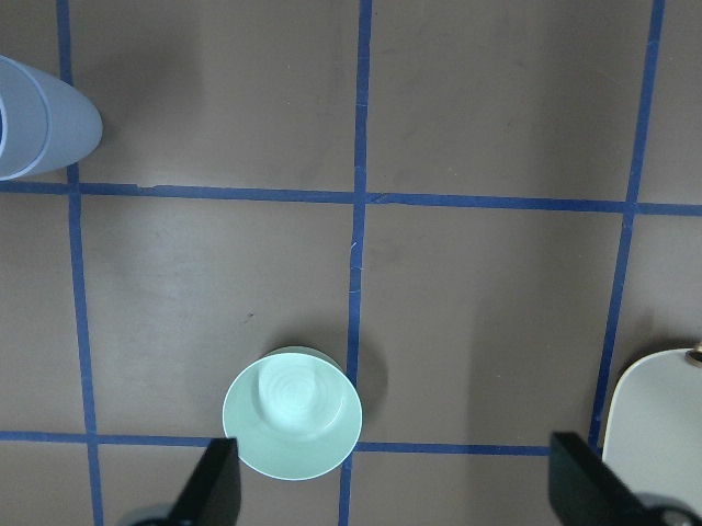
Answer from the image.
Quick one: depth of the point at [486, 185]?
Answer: Approximately 0.44 metres.
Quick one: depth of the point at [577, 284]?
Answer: Approximately 0.46 metres.
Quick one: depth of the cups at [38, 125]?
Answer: Approximately 0.33 metres.
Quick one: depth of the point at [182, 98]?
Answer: Approximately 0.42 metres.
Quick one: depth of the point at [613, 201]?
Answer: Approximately 0.44 metres.
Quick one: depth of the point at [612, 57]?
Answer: Approximately 0.42 metres.
